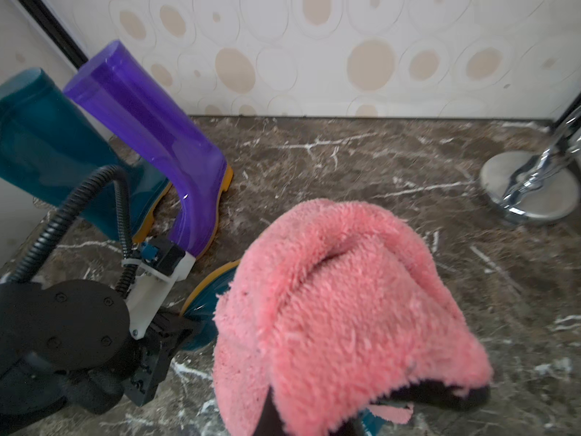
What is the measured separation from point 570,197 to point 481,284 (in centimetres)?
21.3

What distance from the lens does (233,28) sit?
0.549 meters

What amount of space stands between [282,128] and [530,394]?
629 mm

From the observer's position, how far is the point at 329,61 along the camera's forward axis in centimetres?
54.9

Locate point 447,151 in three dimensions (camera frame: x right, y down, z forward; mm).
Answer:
(332, -131, 493)

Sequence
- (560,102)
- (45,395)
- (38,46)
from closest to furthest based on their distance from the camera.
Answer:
(45,395), (560,102), (38,46)

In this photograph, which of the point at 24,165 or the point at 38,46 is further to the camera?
the point at 38,46

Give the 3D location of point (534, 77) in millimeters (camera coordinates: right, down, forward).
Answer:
(495, -265, 461)

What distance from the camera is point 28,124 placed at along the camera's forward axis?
356mm

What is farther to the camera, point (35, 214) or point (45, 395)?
point (35, 214)

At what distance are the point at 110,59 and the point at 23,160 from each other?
173 mm

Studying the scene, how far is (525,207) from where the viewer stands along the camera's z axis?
0.382m

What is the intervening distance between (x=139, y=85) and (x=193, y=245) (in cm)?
25.8

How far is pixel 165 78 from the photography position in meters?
0.699

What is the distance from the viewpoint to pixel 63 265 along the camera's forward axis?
53.2 cm

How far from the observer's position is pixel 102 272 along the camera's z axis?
50.3cm

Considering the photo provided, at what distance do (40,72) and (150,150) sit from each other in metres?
0.159

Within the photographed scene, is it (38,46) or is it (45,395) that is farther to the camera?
(38,46)

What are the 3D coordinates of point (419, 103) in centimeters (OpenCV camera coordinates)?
(31.2, -25.7, 56.4)

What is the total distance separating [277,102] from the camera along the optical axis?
0.669m

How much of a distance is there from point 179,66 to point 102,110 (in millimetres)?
400

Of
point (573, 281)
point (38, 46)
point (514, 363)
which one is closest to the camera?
point (514, 363)

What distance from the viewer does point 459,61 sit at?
47.8 cm
